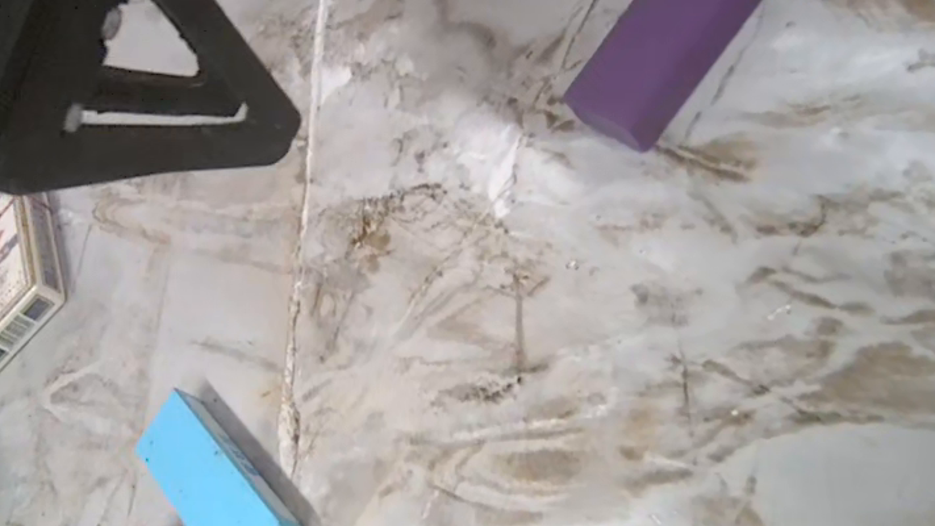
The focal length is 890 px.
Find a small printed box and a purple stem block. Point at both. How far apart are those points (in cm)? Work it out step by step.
Small printed box: pixel (11, 261), depth ≈ 45.8 cm
Purple stem block: pixel (695, 3), depth ≈ 26.6 cm
Gap across the image ≈ 28.9 cm
Depth gap = 45.8 - 26.6 = 19.2 cm
Total distance = √(gap across the image² + depth gap²) = √(28.9² + 19.2²) = 34.7 cm
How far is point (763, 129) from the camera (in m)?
0.255
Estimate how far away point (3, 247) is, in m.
0.468
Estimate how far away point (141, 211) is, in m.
0.434
